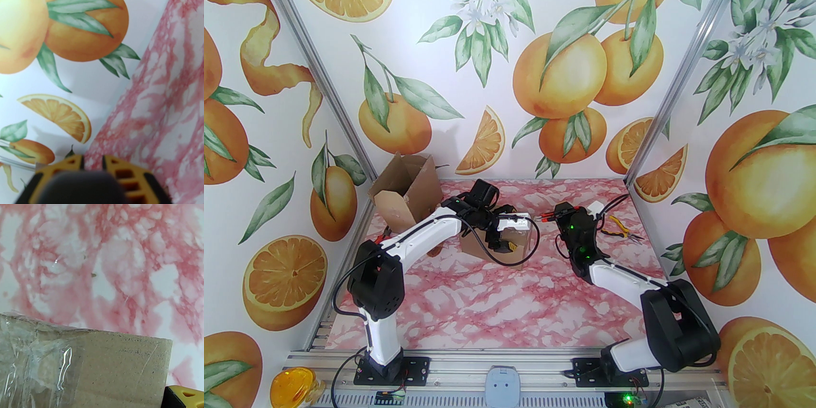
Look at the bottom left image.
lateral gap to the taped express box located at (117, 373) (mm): right 24
